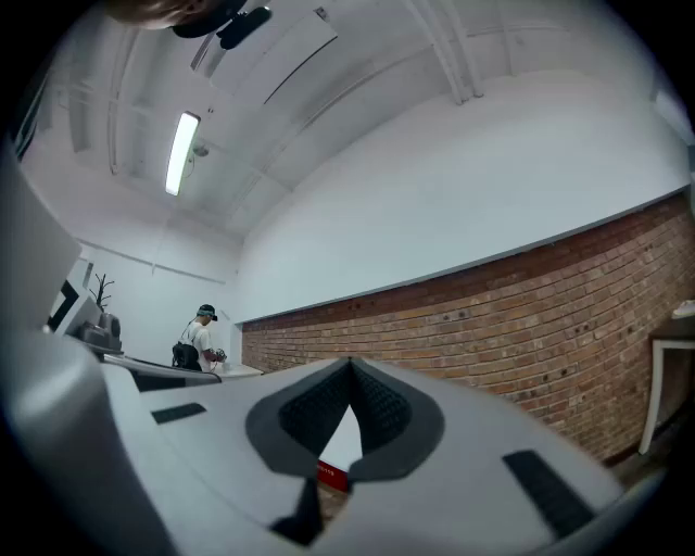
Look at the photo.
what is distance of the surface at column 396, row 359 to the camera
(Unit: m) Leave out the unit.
0.937
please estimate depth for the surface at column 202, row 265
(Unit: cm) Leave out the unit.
247.8
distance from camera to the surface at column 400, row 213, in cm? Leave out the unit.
101.0
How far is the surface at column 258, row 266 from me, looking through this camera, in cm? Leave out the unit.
224.5
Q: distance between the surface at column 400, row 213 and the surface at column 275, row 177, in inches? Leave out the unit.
78.5
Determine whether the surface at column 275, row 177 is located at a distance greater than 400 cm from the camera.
No.
